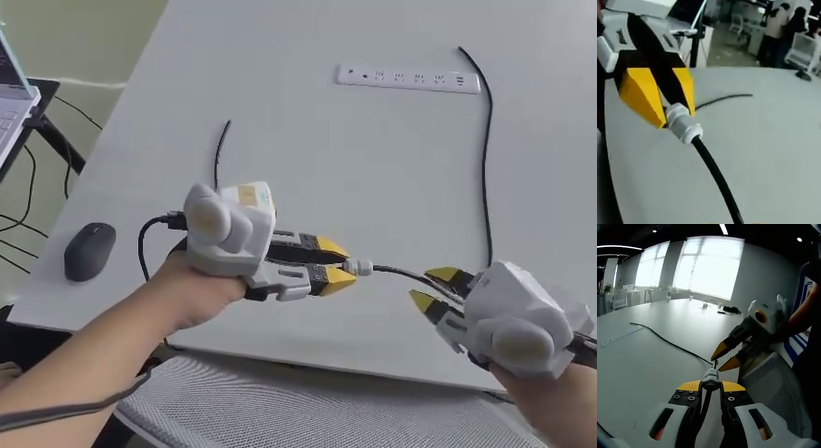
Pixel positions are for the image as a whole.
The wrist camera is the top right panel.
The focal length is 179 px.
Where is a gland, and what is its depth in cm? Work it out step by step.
Position in the image: (682, 123)
Opposite edges: (672, 132), (691, 115)
Size in pixels = √((691 − 672)² + (132 − 115)²) = 25 px
Physical size ≈ 1.7 cm
Depth = focal length × physical size / size in pixels = 179 × 1.7 / 25 = 12.2 cm
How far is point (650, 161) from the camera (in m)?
0.291
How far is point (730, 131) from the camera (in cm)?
40.2
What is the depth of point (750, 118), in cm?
45.6
